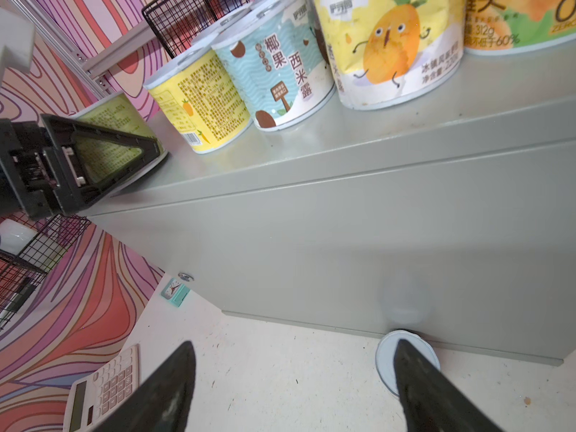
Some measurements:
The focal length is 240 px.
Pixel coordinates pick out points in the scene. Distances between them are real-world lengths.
Query: What is the Euclidean distance between the spot at pixel (504,125) and the spot at pixel (291,157)? No need to be exact.
Result: Approx. 4 in.
Query: What is the Euclidean distance between the spot at pixel (124,59) and the spot at pixel (384,123)? No need to be exact.
Result: Approx. 28 in.
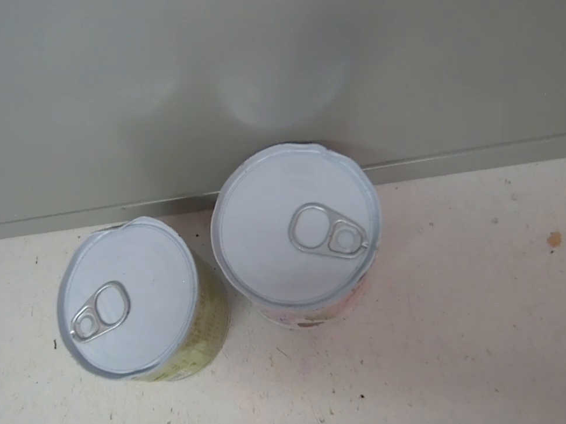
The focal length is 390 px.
Query: What is the Euclidean distance between the spot at pixel (4,282) and the spot at pixel (418,181)? No need to be exact.
Result: Approx. 11 in.
Query: What is the Euclidean distance between the spot at pixel (513,33) and the spot at pixel (280,19)? No need to be exact.
Result: Approx. 3 in.
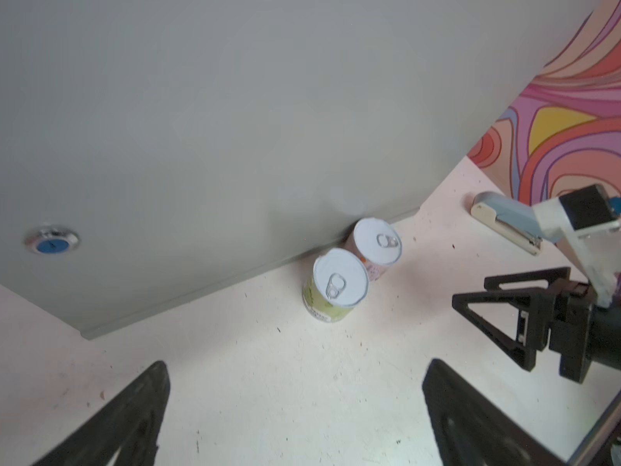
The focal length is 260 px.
Query: What is the Euclidean distance between the spot at pixel (111,248) and the spot at pixel (105,134)? No need to be exact.
Result: Approx. 4 in.
Query: What is the Euclidean distance between the spot at pixel (323,121) and the spot at pixel (580,410)? No need to be exact.
Result: Approx. 21 in.
